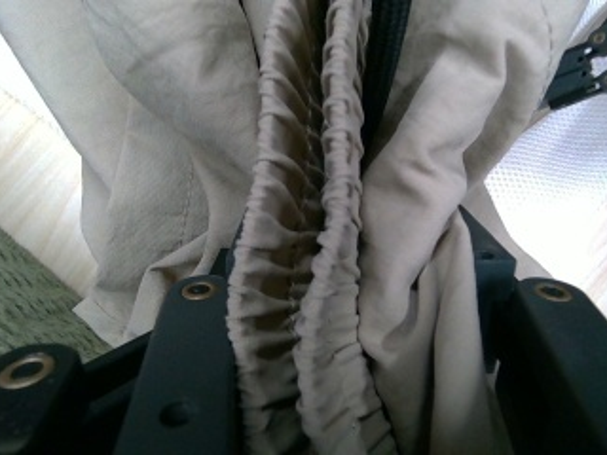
Q1. Compute the depth of the spot at pixel (x=283, y=36) in camera coordinates.
A: 2.8 inches
B: 5.7 inches
A1. A

Q2. From the camera, how far is the spot at pixel (x=349, y=91)?
A: 2.8 inches
B: 5.0 inches
C: 9.0 inches
A2. A

Q3. Find the depth of the spot at pixel (x=300, y=213).
A: 2.8 inches
B: 10.6 inches
C: 5.5 inches
D: 20.6 inches
A3. A

Q4. how far is it the spot at pixel (x=300, y=213) to the spot at pixel (x=349, y=91)
Report lengths in inches.
A4. 0.9 inches

Q5. is the spot at pixel (x=274, y=217) further away than 4 inches from cam
A: Yes
B: No
A5. B

Q6. Measure the straight-line distance from the spot at pixel (x=283, y=36) to the spot at pixel (x=486, y=95).
A: 1.0 inches
B: 1.6 inches
A6. B

